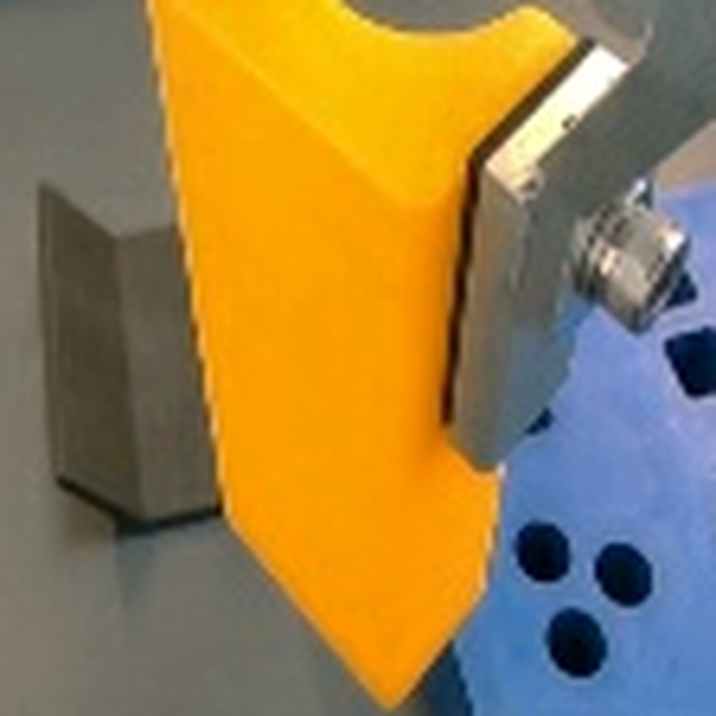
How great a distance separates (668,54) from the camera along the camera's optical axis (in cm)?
10.0

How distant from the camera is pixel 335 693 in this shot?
0.352 meters

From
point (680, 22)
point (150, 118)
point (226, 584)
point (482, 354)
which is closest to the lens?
point (680, 22)

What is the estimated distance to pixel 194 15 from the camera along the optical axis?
0.122 meters

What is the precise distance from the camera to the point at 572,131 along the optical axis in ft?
0.348

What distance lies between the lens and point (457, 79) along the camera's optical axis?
0.378ft

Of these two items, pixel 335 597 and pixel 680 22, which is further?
pixel 335 597

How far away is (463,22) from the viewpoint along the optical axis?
0.549 metres

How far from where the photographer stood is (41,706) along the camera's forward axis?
34.4cm

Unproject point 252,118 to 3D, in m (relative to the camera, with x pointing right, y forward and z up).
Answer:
(-0.013, 0.122, 0.022)

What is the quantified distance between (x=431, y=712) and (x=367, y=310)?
247mm

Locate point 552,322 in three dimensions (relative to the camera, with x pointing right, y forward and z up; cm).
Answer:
(2.3, 11.8, 0.3)

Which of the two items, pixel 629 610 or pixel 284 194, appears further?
pixel 629 610

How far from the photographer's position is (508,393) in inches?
4.83

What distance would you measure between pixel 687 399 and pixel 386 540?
23.6 centimetres

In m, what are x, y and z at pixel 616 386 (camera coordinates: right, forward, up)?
(0.092, 0.362, -0.008)

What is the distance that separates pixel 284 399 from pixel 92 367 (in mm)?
259

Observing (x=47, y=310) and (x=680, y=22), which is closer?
(x=680, y=22)

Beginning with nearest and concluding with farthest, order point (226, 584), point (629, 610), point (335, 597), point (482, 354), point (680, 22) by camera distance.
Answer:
point (680, 22) → point (482, 354) → point (335, 597) → point (629, 610) → point (226, 584)

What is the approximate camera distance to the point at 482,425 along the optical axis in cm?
12.8
